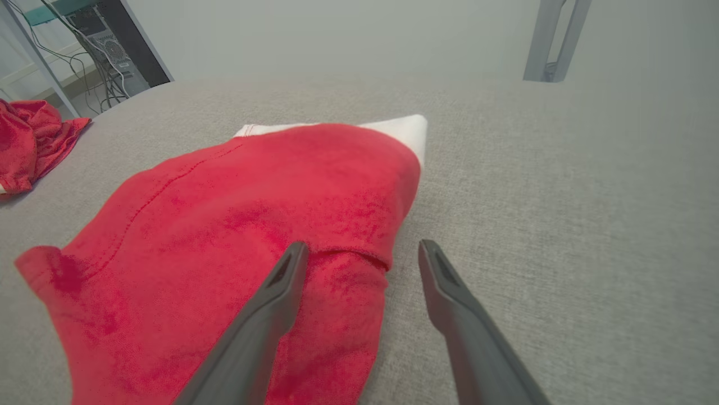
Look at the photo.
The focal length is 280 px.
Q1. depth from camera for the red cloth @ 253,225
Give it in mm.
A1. 115mm

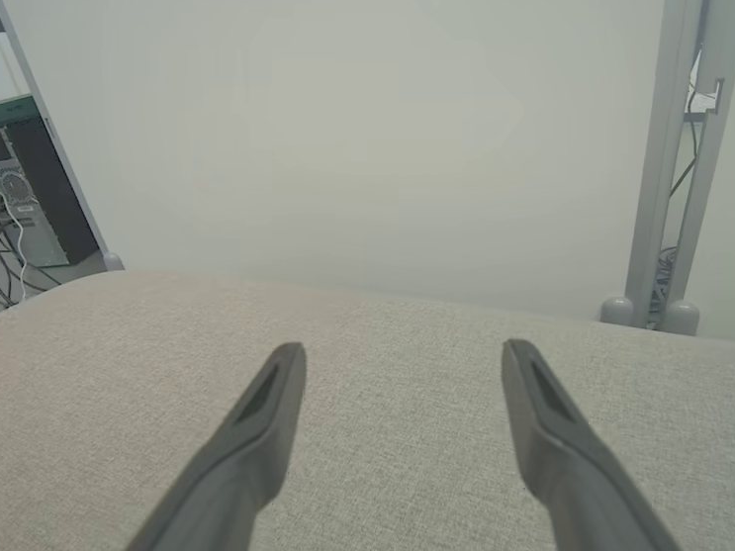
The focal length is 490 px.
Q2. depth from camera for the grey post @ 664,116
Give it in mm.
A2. 518mm

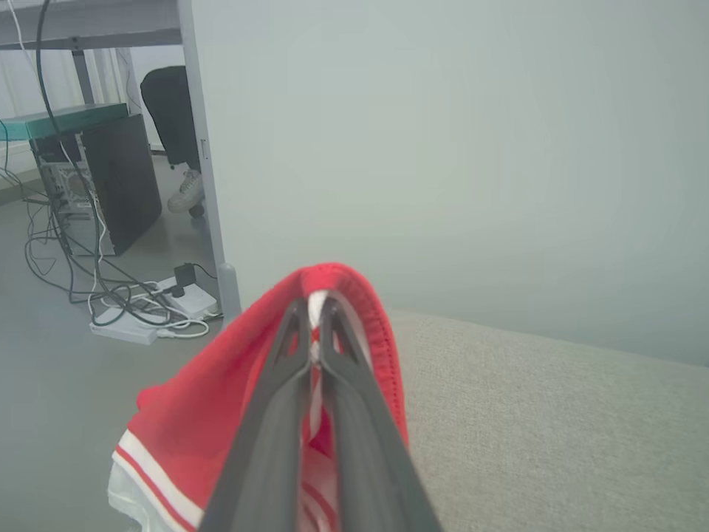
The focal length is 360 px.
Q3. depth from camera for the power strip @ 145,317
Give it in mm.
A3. 978mm

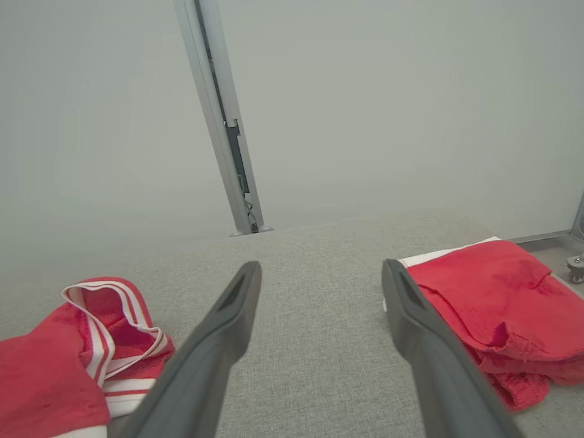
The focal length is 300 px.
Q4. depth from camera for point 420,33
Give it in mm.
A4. 622mm

